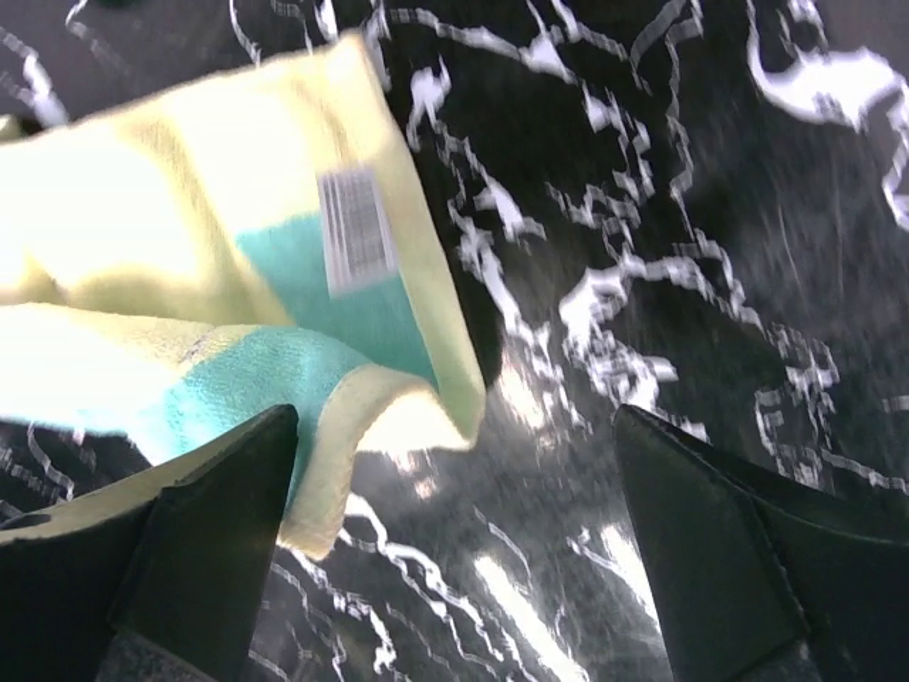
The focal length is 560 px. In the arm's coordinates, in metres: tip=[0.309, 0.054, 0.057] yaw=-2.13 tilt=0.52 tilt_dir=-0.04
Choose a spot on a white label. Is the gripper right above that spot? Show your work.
White label: at (361, 256)
Going straight down, the gripper lands at: (492, 349)
Error right in the picture ≈ -0.028 m
Error up in the picture ≈ 0.040 m
Picture right, in the arm's axes = (cos(yaw), sin(yaw)) = (cos(-2.13), sin(-2.13)) = (-0.531, -0.848)
Picture up, in the arm's axes = (-sin(yaw), cos(yaw)) = (0.848, -0.531)
Move = error right * picture right + error up * picture up = -0.028 * (-0.531, -0.848) + 0.040 * (0.848, -0.531) = (0.049, 0.003) m
New position = tip + move = (0.309, 0.054) + (0.049, 0.003) = (0.358, 0.057) m
Distance to move = sqrt(0.049^2 + 0.003^2) = 0.049 m
Lined up (within 0.02 m)? 0.049 >= 0.02, so no
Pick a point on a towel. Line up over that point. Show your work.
Towel: at (222, 255)
Going straight down, the gripper lands at: (492, 349)
Error right in the picture ≈ -0.096 m
Error up in the picture ≈ 0.029 m
Picture right, in the arm's axes = (cos(yaw), sin(yaw)) = (cos(-2.13), sin(-2.13)) = (-0.531, -0.848)
Picture up, in the arm's axes = (-sin(yaw), cos(yaw)) = (0.848, -0.531)
Move = error right * picture right + error up * picture up = -0.096 * (-0.531, -0.848) + 0.029 * (0.848, -0.531) = (0.076, 0.066) m
New position = tip + move = (0.309, 0.054) + (0.076, 0.066) = (0.385, 0.120) m
Distance to move = sqrt(0.076^2 + 0.066^2) = 0.101 m
Lined up before moving (within 0.02 m)? 0.101 >= 0.02, so no
